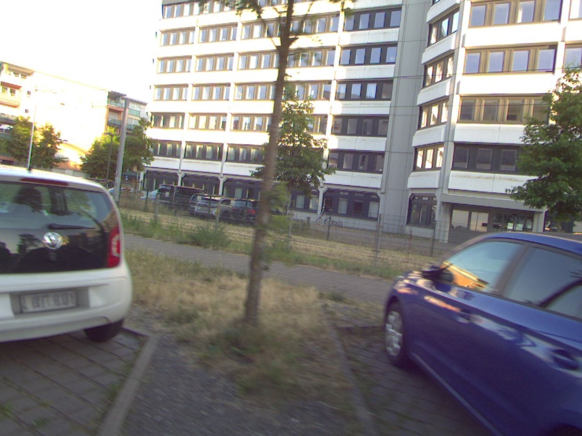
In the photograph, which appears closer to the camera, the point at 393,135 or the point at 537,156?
the point at 537,156

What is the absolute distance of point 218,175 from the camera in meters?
48.1

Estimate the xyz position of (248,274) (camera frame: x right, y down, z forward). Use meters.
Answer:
(-0.72, 0.92, 7.56)

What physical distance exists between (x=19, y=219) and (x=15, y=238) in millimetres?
304

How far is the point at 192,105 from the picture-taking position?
50.0 m

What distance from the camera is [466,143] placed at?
29853 mm

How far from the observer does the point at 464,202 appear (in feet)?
93.4

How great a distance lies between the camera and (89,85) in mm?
77037

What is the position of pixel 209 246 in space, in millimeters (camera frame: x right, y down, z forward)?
(-2078, 696, 11402)

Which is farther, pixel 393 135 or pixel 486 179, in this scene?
pixel 393 135

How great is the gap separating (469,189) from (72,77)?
2764 inches

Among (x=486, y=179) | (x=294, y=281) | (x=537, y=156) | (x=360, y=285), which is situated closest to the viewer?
(x=294, y=281)

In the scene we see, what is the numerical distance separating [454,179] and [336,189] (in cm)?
1346

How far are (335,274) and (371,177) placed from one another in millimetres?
31144

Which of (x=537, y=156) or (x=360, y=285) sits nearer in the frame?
(x=360, y=285)

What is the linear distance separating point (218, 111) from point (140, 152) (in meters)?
18.4

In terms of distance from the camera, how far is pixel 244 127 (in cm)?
4716

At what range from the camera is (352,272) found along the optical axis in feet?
30.9

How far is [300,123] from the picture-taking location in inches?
1038

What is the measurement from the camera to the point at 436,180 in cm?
3070

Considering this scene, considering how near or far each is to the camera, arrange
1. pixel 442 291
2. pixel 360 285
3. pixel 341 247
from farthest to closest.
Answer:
1. pixel 341 247
2. pixel 360 285
3. pixel 442 291

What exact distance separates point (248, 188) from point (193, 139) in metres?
8.90

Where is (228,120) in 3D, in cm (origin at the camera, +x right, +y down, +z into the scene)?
(-661, -1001, 4754)
